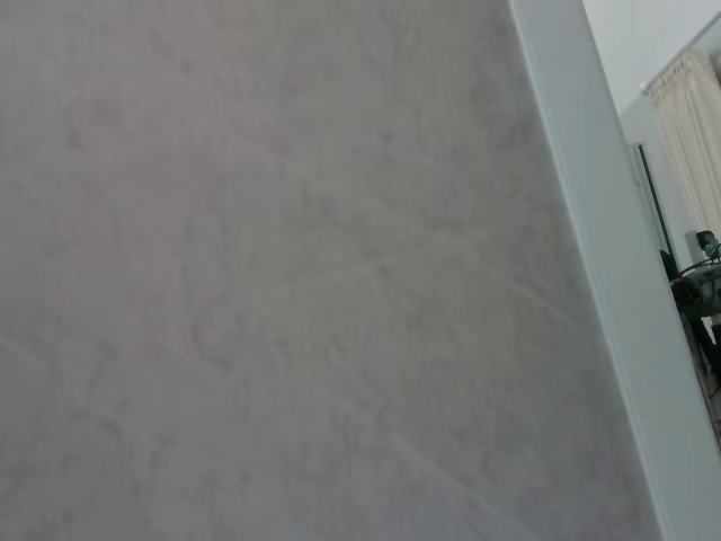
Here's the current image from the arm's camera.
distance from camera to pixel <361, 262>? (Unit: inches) about 21.7 in
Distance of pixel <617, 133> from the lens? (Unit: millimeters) about 556 mm
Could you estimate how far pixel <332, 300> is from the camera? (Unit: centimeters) about 54.5 cm
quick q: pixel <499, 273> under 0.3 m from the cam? no
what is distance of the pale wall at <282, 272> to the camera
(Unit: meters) about 0.553 m
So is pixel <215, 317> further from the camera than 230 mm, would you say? yes
